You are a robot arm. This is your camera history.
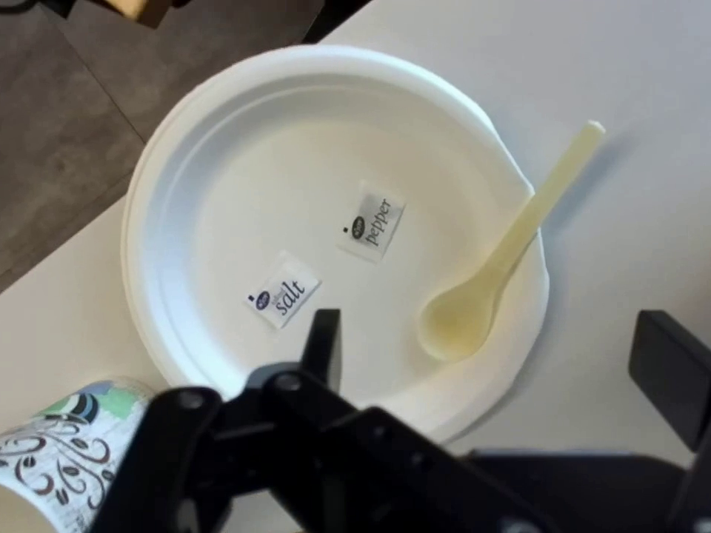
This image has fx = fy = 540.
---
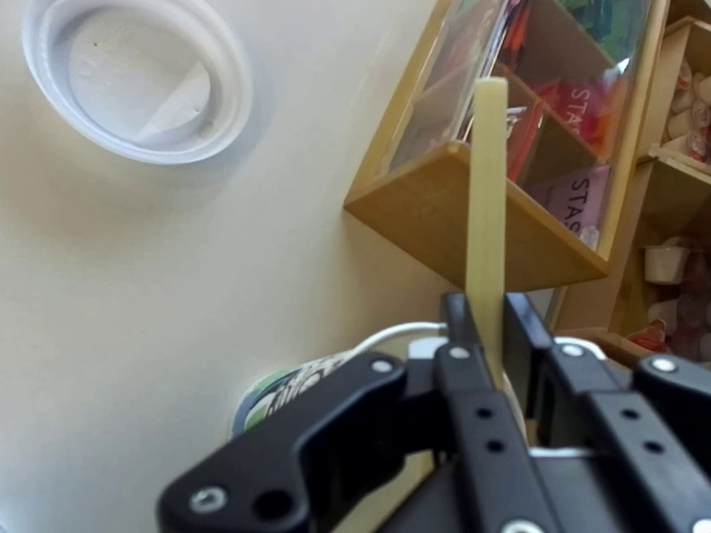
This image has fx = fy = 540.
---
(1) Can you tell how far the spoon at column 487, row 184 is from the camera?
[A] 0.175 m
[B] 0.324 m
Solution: A
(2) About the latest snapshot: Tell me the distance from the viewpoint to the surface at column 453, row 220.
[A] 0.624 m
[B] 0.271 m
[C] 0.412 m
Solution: B
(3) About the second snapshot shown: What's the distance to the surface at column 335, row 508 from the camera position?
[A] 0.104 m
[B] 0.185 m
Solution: A
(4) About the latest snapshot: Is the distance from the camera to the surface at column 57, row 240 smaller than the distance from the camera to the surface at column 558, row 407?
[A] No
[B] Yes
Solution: A
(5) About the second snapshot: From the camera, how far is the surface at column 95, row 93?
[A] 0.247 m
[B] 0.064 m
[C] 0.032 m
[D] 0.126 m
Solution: A
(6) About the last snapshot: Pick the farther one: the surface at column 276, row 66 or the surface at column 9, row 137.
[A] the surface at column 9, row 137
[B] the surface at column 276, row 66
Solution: B
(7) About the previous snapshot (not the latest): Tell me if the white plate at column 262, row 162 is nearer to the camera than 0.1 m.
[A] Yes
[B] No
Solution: B
